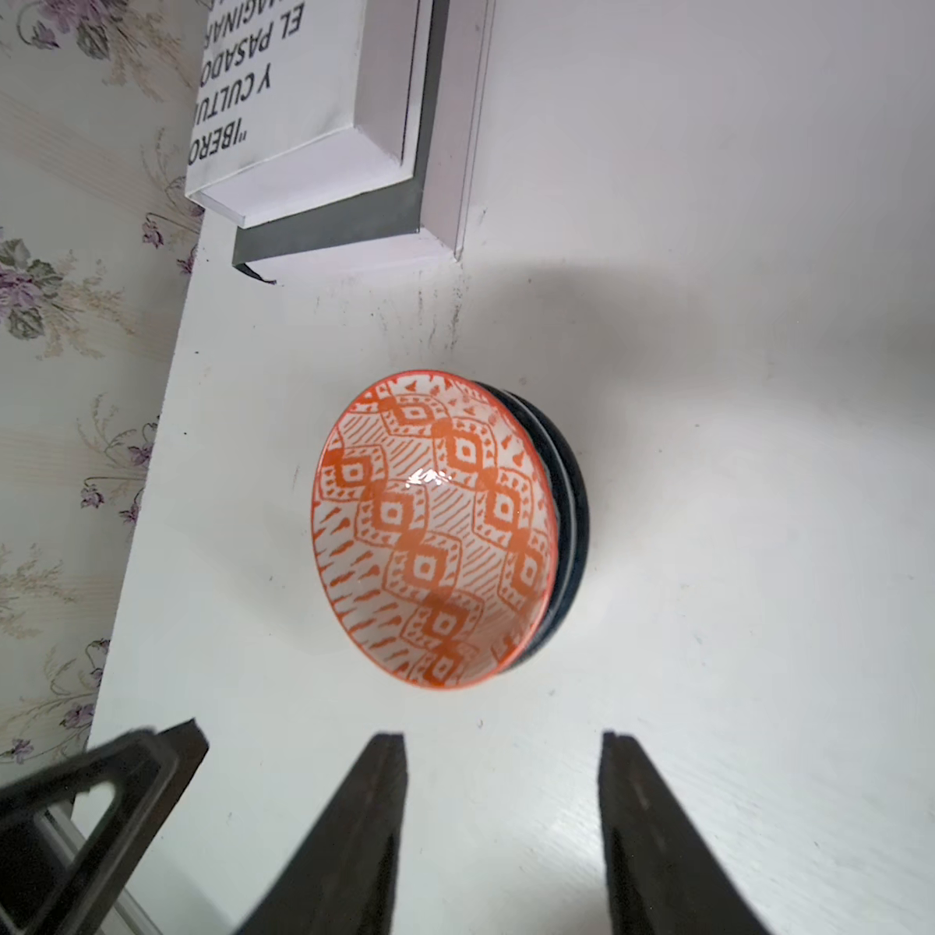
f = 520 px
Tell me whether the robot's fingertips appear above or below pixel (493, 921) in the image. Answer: Above
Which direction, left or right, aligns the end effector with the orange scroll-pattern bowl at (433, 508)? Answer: Left
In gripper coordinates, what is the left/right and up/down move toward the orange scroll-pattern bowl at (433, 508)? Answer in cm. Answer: 3.0 cm left, 4.3 cm down
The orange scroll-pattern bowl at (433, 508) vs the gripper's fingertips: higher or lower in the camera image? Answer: Higher
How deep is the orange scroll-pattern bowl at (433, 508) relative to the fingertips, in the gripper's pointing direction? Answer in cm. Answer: 15.5 cm
